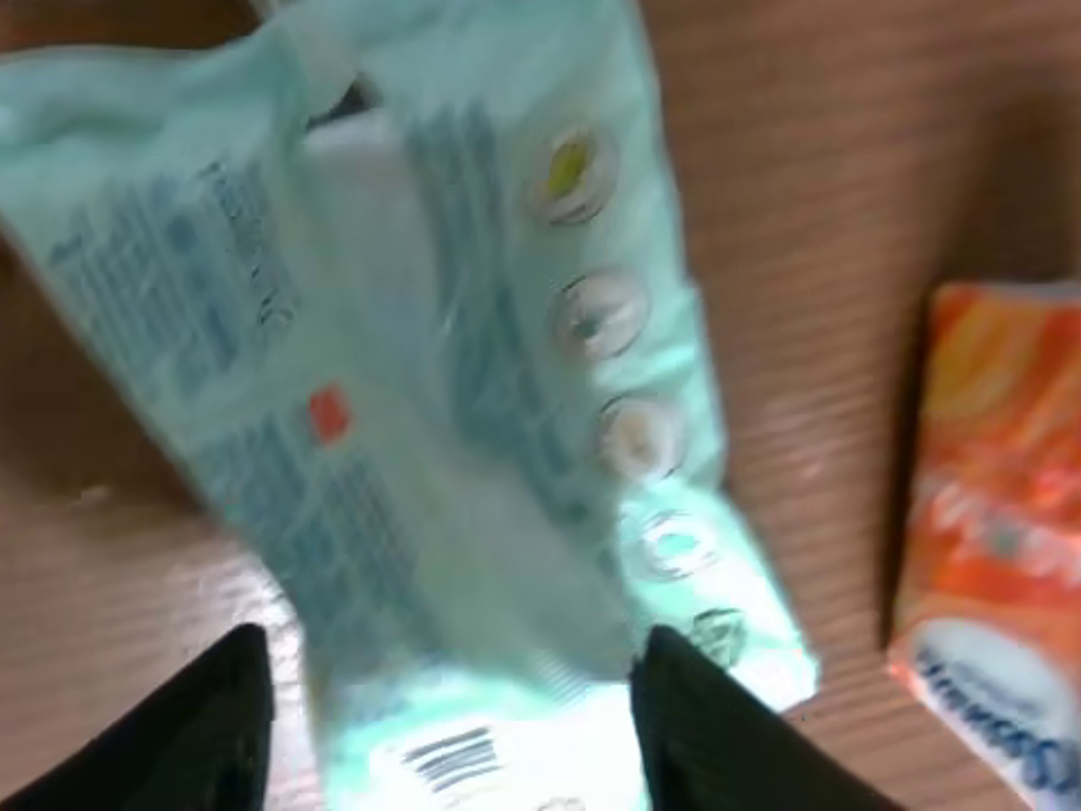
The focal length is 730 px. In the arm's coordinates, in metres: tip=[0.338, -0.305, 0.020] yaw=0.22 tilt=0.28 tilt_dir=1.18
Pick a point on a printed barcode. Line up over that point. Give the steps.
Printed barcode: pixel (453, 762)
Where the gripper would land: (438, 664)
Offset right in the picture ≈ 0.002 m
Offset up in the picture ≈ -0.015 m
Picture right, in the arm's axes = (cos(yaw), sin(yaw)) = (cos(0.22), sin(0.22)) = (0.976, 0.218)
Picture up, in the arm's axes = (-sin(yaw), cos(yaw)) = (-0.218, 0.976)
Move = offset right × picture right + offset up × picture up = 0.002 × (0.976, 0.218) + (-0.015) × (-0.218, 0.976) = (0.005, -0.014) m
Goal = tip + move = (0.338, -0.305) + (0.005, -0.014) = (0.343, -0.319) m
Distance to move = √(0.005² + (-0.014)²) = 0.015 m
Already lined up (within 0.02 m)? 0.015 < 0.02, so yes
